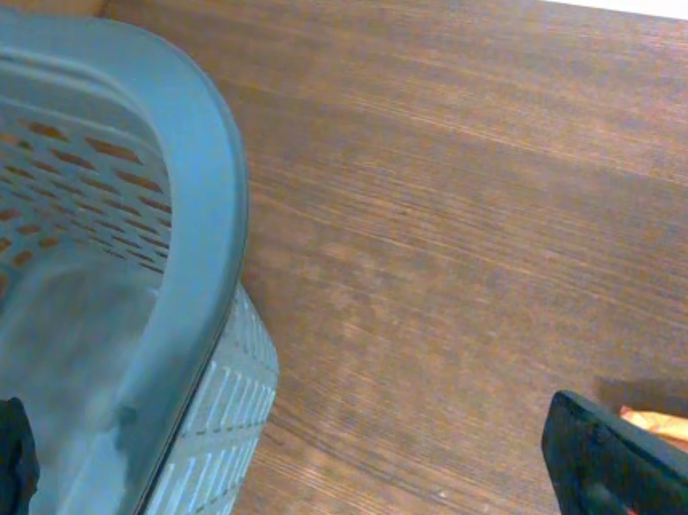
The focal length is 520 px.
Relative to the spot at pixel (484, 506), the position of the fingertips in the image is higher.
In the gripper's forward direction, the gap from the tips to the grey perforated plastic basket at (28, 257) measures 29 centimeters.
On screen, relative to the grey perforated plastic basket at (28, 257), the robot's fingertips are lower.
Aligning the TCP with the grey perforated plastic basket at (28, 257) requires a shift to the left.
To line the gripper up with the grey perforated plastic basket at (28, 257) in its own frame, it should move 21 centimeters to the left and 12 centimeters down.
